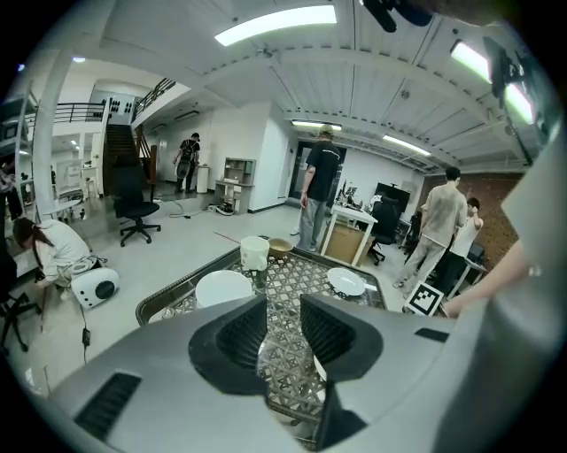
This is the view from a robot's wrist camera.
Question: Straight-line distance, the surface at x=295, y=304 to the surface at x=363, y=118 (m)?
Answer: approx 3.898 m

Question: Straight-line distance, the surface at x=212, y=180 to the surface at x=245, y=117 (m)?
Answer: approx 1.951 m

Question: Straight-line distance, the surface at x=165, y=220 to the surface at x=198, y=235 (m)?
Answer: approx 0.925 m

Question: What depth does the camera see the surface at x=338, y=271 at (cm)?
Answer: It's 52.3 cm away.

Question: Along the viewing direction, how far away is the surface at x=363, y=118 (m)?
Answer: It's roughly 2.298 m from the lens.

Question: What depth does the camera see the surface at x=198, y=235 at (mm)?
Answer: I'd say 1819 mm.

